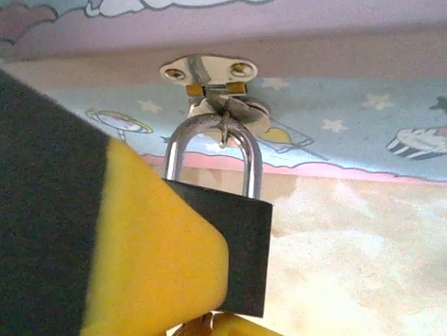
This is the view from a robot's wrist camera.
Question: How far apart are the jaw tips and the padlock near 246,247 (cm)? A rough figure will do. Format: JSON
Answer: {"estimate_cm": 3}

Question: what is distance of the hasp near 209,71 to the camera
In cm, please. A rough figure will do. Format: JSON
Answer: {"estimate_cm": 9}

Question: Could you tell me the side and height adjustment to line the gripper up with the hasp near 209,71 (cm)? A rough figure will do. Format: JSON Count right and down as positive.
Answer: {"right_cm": 1, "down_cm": -6}

